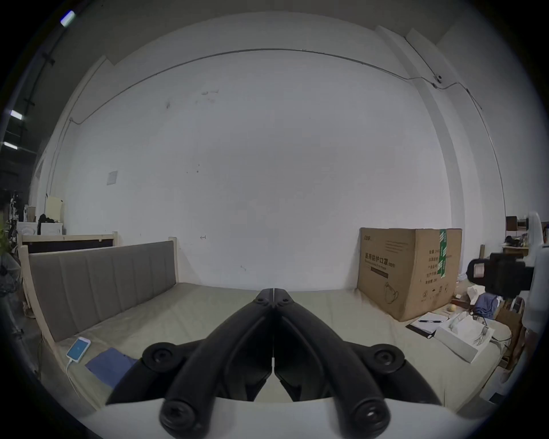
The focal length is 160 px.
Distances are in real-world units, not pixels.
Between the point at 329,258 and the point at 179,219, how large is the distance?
124.9 centimetres

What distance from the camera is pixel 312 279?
1178mm

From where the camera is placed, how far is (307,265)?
1.185m

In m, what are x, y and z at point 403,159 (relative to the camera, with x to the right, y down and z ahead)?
(1.291, -0.608, 1.217)

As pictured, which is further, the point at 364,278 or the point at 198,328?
the point at 364,278

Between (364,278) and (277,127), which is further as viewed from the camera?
(277,127)

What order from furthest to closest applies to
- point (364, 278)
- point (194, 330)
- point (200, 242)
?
1. point (200, 242)
2. point (364, 278)
3. point (194, 330)

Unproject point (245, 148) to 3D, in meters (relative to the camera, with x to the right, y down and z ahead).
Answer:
(-0.243, -0.585, 1.233)

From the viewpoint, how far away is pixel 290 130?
123.8 centimetres

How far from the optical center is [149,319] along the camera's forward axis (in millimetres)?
548

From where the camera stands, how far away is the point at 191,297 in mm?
914

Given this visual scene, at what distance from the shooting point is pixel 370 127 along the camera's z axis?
4.053 feet

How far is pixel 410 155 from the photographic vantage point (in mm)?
1219

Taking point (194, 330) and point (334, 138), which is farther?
point (334, 138)

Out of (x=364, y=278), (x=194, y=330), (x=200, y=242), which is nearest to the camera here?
(x=194, y=330)

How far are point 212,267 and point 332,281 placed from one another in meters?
0.955

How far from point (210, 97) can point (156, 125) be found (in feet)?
2.186

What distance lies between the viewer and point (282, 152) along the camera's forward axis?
1.229m

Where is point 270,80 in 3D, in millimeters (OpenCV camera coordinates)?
(-47, -1442, 1267)

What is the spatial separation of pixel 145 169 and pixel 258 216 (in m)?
1.266

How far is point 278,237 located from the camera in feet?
3.933

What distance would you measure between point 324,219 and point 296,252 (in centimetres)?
33.1

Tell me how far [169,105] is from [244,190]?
4.747 ft
